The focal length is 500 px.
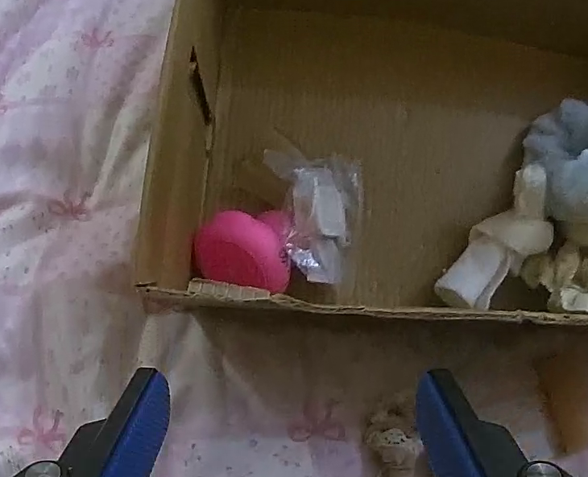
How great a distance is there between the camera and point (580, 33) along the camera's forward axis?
25.6cm

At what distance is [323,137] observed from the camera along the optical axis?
25.8cm

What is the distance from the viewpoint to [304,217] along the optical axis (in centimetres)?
21.2

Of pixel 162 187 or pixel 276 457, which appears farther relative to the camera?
pixel 276 457

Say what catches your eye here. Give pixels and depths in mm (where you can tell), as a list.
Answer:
- open cardboard box (169, 148): 163 mm
- brown tape strip (568, 407): 210 mm
- pink bedspread (1, 180): 245 mm
- white rolled cloth (491, 252): 230 mm
- beige lace scrunchie (398, 470)
- clear plastic packet (317, 204)

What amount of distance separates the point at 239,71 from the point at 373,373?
6.86 inches

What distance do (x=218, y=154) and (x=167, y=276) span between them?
3.90 inches

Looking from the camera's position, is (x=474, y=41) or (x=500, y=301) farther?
(x=474, y=41)

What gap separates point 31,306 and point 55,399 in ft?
0.15

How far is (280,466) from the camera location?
0.631 ft

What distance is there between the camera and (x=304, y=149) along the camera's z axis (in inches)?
10.07

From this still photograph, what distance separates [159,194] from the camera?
0.509ft

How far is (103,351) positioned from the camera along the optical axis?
204 mm

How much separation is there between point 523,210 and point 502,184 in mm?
37

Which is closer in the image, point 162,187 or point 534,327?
point 162,187

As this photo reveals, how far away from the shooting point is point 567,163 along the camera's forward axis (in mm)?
213

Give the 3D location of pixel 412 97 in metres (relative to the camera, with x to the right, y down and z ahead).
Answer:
(0.067, -0.079, 0.266)

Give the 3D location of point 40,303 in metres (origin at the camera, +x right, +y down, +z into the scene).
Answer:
(-0.118, 0.030, 0.208)
